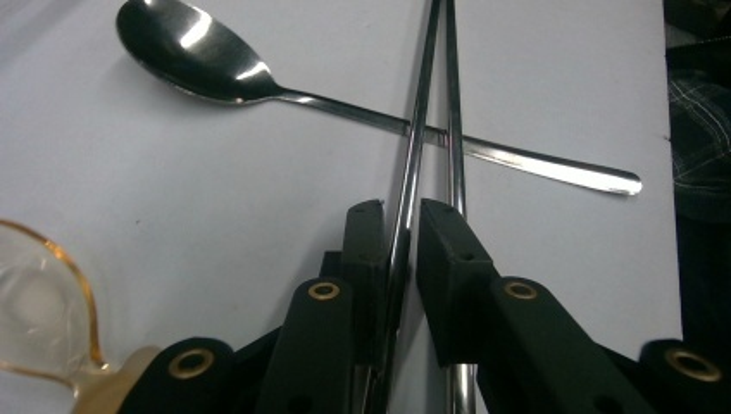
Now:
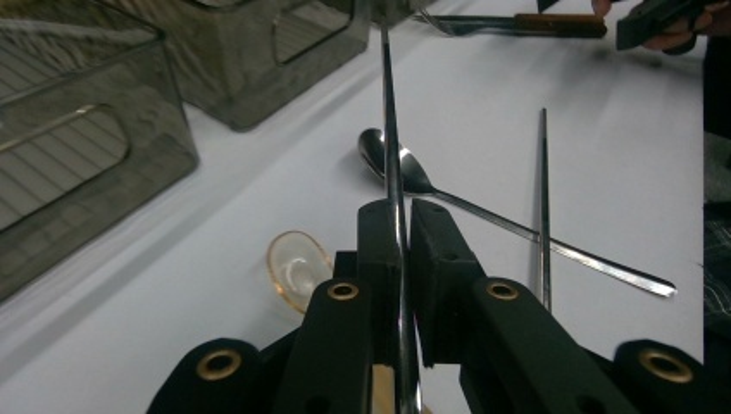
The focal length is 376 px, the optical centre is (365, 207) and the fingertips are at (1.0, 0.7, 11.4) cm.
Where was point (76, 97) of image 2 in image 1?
out of view
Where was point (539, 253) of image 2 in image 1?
[448, 161]
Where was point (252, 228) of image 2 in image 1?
out of view
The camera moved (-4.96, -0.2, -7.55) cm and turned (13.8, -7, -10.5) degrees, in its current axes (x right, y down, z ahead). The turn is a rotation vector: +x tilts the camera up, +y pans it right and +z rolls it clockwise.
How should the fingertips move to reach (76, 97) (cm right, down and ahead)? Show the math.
In image 1: out of view, so can't triangulate
Depth ≈ 14.0 cm
Right of the camera = (x - centre x) · depth / focal length = (76 - 365) · 14.0 / 376 = -10.8 cm
Down from the camera = (y - centre y) · depth / focal length = (97 - 207) · 14.0 / 376 = -4.1 cm
From the fingertips = (right, down, depth) - fingertips = (-10.8, -4.1, 14.0) - (1.0, 0.7, 11.4) = (-11.8, -4.8, 2.6) cm
Between the fingers? no
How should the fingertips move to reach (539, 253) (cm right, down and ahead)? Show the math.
In image 1: (448, 161)
Lens distortion: small
Corrected for the turn = (448, 161) rotated by (-13.8, 7, 10.5) degrees = (497, 273)
Parallax in x = 497 - 539 = -42 px
Pixels from centre = 497 - 365 = 132 px
Depth = (focal length · move right - pixels from centre · move ahead) / parallax = (376 · (-4.96) - 132 · (-7.55)) / (-42) = (-1864.96 - (-996.6)) / (-42) = -868.36 / (-42) = 20.7 cm
Right of the camera = (x - centre x) · depth / focal length = (539 - 365) · 20.7 / 376 = 9.6 cm
Down from the camera = (y - centre y) · depth / focal length = (253 - 207) · 20.7 / 376 = 2.5 cm
From the fingertips = (right, down, depth) - fingertips = (9.6, 2.5, 20.7) - (1.0, 0.7, 11.4) = (8.6, 1.8, 9.3) cm
Between the fingers? no
